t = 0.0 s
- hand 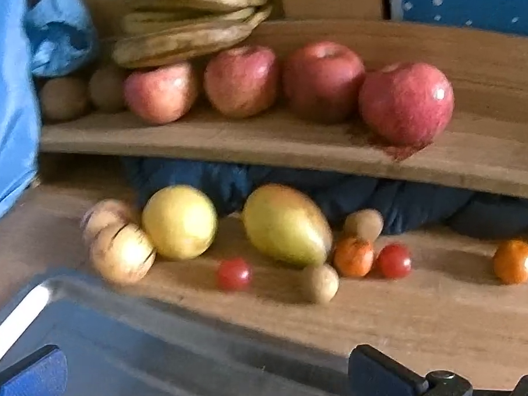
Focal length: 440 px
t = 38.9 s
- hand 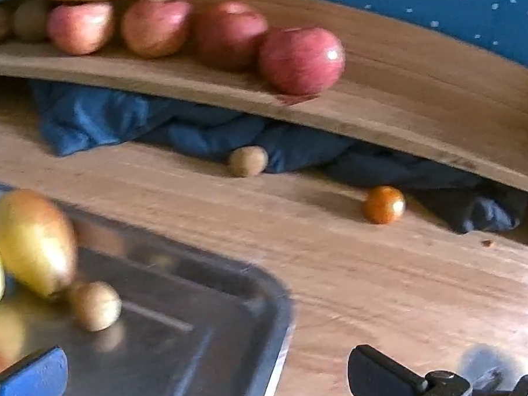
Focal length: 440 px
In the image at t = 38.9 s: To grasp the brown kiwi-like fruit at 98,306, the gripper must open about 29 mm.
